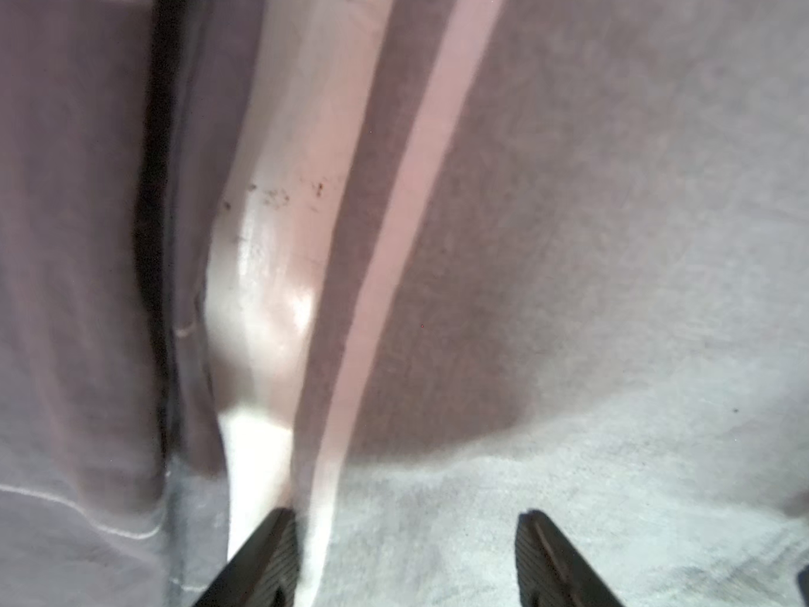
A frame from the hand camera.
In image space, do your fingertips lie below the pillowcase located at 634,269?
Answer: yes
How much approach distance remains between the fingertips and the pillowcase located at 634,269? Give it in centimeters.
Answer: 1.7 centimeters
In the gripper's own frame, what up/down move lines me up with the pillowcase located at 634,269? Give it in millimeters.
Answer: up by 57 millimeters
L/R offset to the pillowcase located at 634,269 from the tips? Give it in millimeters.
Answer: right by 49 millimeters
